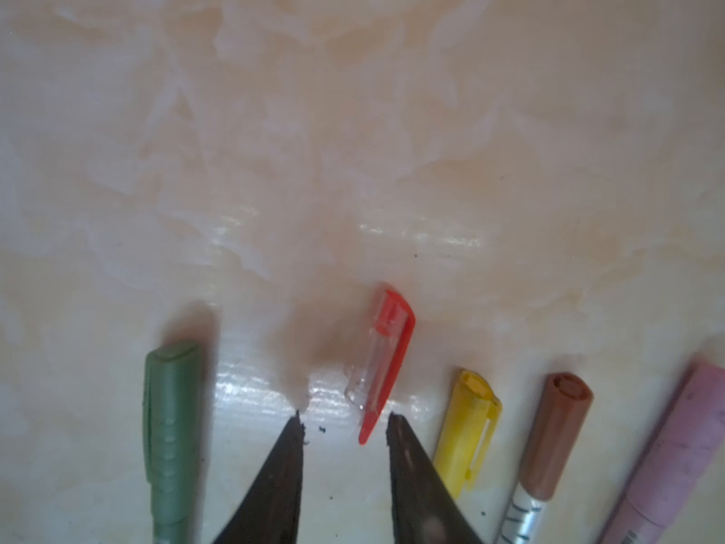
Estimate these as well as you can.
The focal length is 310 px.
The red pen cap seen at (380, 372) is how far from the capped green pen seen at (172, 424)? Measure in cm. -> 6.5 centimetres
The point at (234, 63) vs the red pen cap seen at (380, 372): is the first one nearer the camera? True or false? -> true
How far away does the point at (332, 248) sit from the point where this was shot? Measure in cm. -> 9.0 centimetres
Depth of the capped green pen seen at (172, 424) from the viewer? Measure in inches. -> 3.4 inches
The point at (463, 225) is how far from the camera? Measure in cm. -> 9.3 centimetres
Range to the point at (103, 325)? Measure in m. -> 0.089 metres
